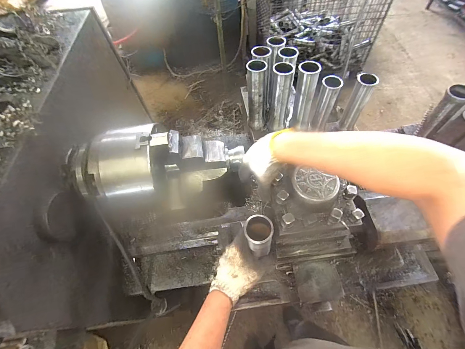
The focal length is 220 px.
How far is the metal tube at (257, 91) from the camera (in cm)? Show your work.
Edges: (256, 59), (256, 131)
True span ≈ 19.7 cm
Apparent span = 131 - 59 = 72 px
Depth = focal length × true span / apparent span = 220 × 19.7 / 72 = 60.2 cm
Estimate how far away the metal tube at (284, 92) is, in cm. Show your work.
Edges: (284, 61), (278, 130)
True span ≈ 18.5 cm
Apparent span = √((284 - 278)² + (130 - 61)²) = 69 px
Depth = focal length × true span / apparent span = 220 × 18.5 / 69 = 59.0 cm
